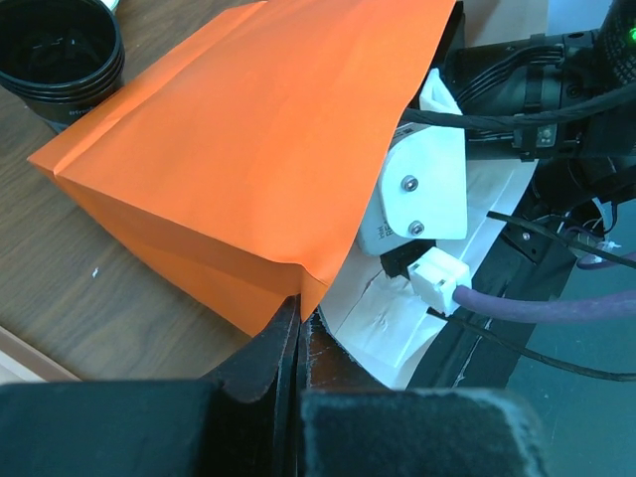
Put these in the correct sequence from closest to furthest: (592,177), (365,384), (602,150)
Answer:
1. (365,384)
2. (602,150)
3. (592,177)

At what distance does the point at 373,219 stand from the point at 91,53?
30.8cm

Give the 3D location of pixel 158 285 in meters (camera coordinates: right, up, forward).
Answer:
(-0.146, -0.039, 0.340)

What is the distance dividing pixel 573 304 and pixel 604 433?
424 mm

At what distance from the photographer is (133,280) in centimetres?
33.5

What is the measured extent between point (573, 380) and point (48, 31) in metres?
0.593

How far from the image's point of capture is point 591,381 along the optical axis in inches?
16.99

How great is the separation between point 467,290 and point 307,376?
0.268 feet

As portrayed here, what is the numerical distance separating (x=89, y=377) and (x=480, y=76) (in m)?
0.344

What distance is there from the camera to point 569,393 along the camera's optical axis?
0.420 m

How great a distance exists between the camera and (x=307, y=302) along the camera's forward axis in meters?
0.126

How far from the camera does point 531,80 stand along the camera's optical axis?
0.170 meters

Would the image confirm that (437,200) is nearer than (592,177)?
Yes

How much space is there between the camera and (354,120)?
0.466 ft

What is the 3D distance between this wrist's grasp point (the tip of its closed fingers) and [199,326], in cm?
22.3

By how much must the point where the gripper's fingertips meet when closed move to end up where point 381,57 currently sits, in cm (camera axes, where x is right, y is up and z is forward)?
(3.0, 9.7, 0.3)

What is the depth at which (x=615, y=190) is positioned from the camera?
0.380 meters

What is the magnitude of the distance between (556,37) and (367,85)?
0.098m

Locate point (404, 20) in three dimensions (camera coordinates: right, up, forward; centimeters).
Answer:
(3.3, 9.1, 15.8)

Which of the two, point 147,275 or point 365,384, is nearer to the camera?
point 365,384

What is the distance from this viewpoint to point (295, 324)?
11.3cm

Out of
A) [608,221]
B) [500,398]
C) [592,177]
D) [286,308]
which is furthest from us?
[608,221]

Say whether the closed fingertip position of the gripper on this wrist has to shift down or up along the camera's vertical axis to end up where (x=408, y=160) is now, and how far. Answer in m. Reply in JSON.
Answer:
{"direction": "up", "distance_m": 0.052}

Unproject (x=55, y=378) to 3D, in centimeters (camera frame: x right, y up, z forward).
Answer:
(-19.9, -10.1, 28.3)

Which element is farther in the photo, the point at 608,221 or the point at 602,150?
the point at 608,221

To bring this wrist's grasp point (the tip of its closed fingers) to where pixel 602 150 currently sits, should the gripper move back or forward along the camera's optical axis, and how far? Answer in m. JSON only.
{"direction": "forward", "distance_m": 0.024}

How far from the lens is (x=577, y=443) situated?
0.404 metres
